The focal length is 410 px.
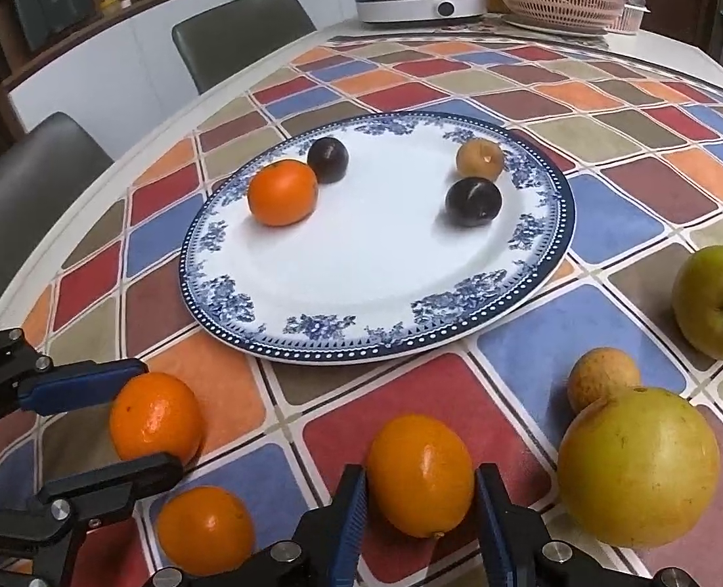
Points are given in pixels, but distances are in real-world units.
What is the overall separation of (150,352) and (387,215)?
14.6 centimetres

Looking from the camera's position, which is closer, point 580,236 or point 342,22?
point 580,236

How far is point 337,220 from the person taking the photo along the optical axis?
0.225 m

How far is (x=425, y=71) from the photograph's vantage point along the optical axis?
40.4cm

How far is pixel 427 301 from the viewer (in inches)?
6.47

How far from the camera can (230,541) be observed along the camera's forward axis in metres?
0.103

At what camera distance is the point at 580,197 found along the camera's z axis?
8.31 inches

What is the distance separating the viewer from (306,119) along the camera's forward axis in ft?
1.156

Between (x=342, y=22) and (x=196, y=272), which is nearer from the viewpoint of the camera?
(x=196, y=272)

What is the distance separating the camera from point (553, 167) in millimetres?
210

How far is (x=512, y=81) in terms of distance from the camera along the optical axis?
35.7 cm

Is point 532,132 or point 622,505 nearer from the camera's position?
point 622,505

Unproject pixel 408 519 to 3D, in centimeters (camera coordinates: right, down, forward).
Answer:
(1.2, 6.2, 9.8)

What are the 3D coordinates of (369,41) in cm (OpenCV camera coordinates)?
(-0.3, -41.6, 57.1)

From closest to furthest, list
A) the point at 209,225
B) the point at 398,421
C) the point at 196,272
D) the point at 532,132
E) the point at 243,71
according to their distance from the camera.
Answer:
the point at 398,421
the point at 196,272
the point at 209,225
the point at 532,132
the point at 243,71

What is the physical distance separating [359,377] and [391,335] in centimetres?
2.2

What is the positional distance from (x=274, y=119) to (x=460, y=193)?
0.258 m

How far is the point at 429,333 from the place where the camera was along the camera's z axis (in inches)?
5.83

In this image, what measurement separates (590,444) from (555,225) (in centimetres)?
12.1

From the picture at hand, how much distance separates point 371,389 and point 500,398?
0.161ft

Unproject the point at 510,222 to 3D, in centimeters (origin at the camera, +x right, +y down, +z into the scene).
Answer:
(7.3, -3.7, 19.2)

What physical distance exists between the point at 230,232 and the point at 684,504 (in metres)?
0.246

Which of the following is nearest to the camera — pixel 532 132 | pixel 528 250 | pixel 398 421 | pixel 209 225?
pixel 398 421
